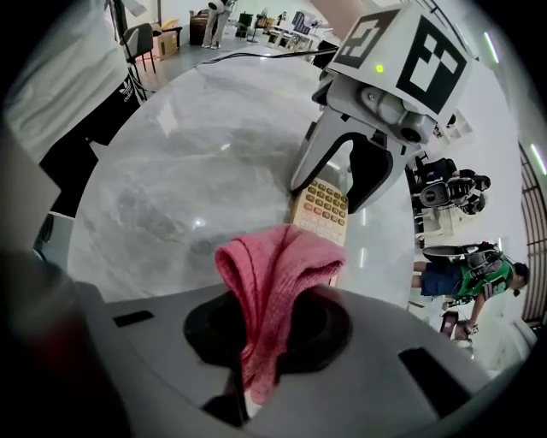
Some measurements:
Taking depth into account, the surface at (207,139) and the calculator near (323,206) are 6 inches apart.
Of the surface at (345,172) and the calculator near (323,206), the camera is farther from the surface at (345,172).
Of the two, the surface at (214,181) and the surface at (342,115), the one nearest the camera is the surface at (342,115).
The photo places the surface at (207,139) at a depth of 5 inches.
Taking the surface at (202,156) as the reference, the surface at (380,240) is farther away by 3 inches.
